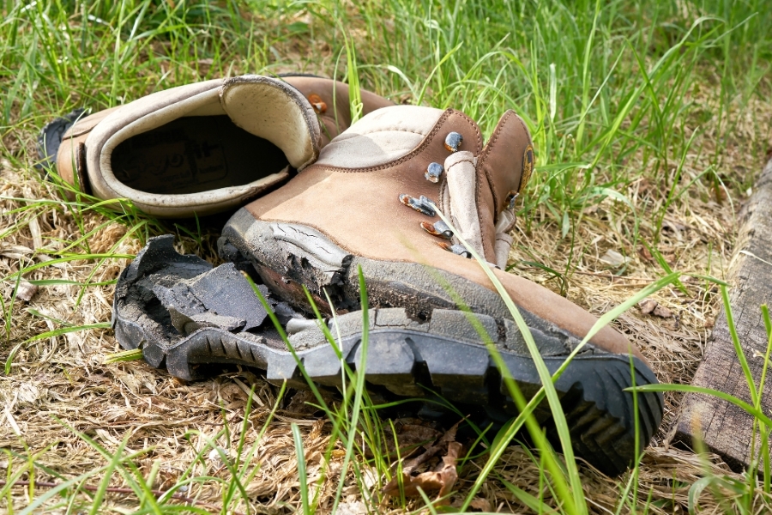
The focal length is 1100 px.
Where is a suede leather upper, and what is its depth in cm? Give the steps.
Position in the image: (397, 227)
Opposite edges: (308, 168), (641, 357)
Size in pixels = sqrt((641 - 308)**2 + (357 - 168)**2) = 383 px
Physical size ~ 22.5 cm
Distance = focal length * physical size / size in pixels = 1100 * 22.5 / 383 = 64.6 cm
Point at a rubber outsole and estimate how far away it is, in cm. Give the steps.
Position in the image: (405, 361)
Opposite edges: (117, 305), (662, 408)
Size in pixels = sqrt((662 - 117)**2 + (408 - 305)**2) = 555 px
Physical size ~ 26.9 cm
Distance = focal length * physical size / size in pixels = 1100 * 26.9 / 555 = 53.3 cm
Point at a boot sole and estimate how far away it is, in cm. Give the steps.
Position in the image: (442, 342)
Opposite edges: (219, 243), (654, 432)
Size in pixels = sqrt((654 - 219)**2 + (432 - 243)**2) = 474 px
Physical size ~ 23.1 cm
Distance = focal length * physical size / size in pixels = 1100 * 23.1 / 474 = 53.6 cm
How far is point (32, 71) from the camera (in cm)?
80.3
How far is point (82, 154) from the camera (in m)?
0.682
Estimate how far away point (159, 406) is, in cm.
60.1
